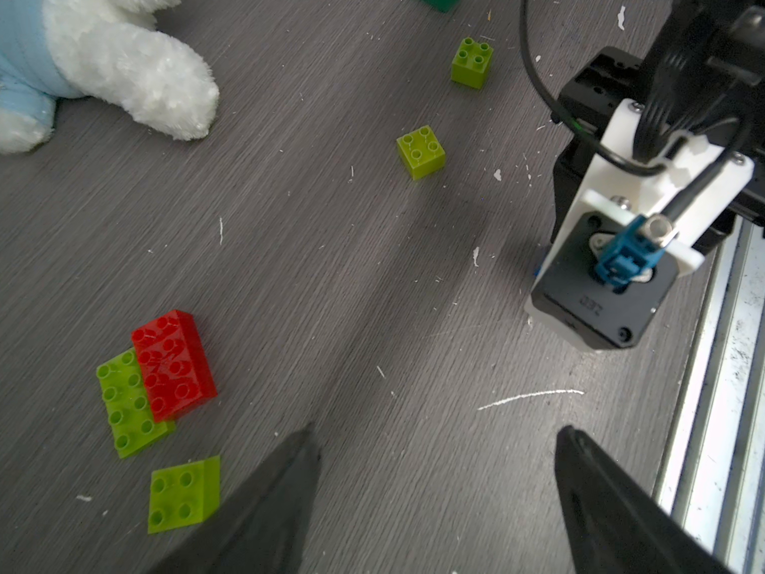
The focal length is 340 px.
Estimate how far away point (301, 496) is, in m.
0.09
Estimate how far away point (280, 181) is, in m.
0.29
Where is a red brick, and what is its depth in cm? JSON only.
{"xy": [174, 365], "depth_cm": 22.8}
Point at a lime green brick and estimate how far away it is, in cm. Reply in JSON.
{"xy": [124, 414], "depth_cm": 22.5}
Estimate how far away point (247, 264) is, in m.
0.27
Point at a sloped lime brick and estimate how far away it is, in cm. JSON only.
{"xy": [184, 493], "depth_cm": 20.6}
